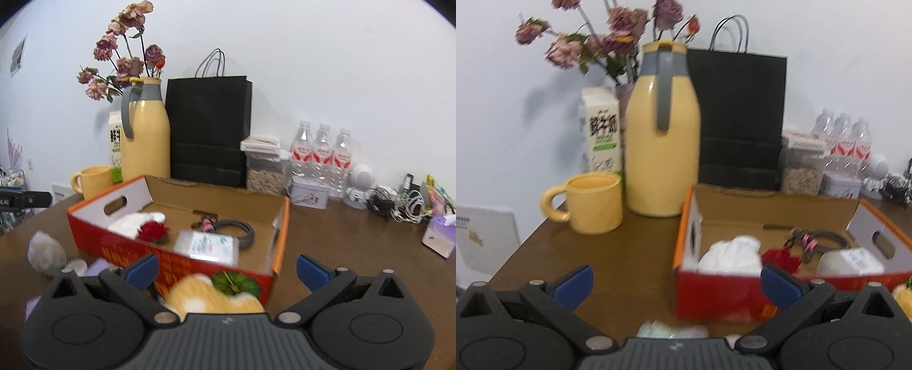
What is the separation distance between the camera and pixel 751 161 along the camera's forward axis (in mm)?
584

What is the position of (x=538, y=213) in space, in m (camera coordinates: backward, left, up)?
(-0.784, 0.491, -0.088)

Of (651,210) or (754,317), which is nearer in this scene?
(754,317)

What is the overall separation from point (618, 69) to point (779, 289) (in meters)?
0.551

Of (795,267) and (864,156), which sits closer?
(795,267)

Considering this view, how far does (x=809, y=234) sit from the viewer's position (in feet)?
1.323

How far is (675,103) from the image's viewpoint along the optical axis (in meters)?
0.421

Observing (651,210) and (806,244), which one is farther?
(651,210)

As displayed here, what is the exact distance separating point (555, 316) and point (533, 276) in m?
0.288

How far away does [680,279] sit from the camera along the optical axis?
0.224 meters

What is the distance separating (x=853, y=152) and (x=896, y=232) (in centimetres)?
39.3

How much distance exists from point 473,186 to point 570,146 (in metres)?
0.482

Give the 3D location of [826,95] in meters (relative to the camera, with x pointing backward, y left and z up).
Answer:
(-0.629, -0.397, 0.256)

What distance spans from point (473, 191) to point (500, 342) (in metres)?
1.051

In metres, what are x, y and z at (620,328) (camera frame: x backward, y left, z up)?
(-0.232, 0.064, -0.145)

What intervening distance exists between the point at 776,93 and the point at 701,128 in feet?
0.616

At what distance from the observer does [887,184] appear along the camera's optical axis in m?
0.648

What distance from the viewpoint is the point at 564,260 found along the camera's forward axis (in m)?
0.334

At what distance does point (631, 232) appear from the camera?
419 mm

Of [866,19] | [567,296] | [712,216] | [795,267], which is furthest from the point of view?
[866,19]

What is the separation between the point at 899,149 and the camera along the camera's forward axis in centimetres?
65.7

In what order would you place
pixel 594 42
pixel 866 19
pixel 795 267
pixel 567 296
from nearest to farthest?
1. pixel 567 296
2. pixel 795 267
3. pixel 594 42
4. pixel 866 19

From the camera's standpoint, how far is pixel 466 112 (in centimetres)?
67.1
